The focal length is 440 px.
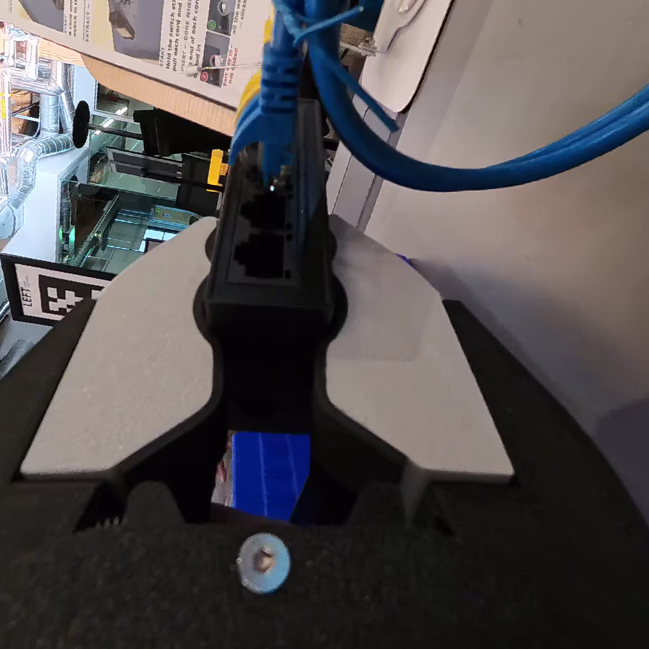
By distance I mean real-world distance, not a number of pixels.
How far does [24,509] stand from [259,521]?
23.1cm

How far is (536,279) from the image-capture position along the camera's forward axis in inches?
9.34

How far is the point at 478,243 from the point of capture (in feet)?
0.923

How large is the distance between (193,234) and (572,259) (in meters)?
0.185

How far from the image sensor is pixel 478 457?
0.233 ft

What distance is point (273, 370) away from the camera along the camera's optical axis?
9.2 cm

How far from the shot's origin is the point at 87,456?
0.064 m

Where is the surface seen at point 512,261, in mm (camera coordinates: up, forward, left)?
(38, 254, -101)

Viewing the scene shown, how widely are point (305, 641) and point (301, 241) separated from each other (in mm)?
64

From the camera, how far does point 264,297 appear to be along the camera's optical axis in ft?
0.265

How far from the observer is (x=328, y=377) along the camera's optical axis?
79 millimetres

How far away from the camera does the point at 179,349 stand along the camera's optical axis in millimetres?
80

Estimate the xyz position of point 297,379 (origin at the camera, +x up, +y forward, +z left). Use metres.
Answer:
(-0.010, 0.094, 0.006)

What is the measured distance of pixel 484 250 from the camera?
0.276 m

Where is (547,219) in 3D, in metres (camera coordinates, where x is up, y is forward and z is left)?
(0.057, 0.234, -0.111)
